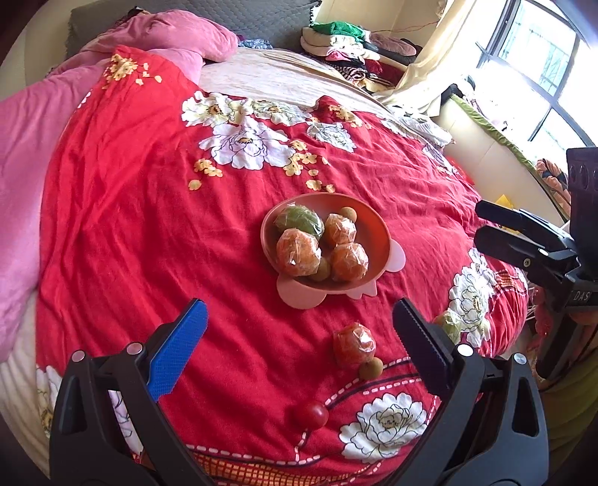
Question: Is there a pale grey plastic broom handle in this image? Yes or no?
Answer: no

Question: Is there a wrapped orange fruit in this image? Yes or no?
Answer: yes

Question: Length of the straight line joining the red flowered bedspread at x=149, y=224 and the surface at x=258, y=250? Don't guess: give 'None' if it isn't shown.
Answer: I'd say 126 mm.

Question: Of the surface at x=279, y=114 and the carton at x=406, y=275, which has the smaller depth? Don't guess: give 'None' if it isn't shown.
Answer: None

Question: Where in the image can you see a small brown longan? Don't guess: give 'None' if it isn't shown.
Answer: x=371, y=367

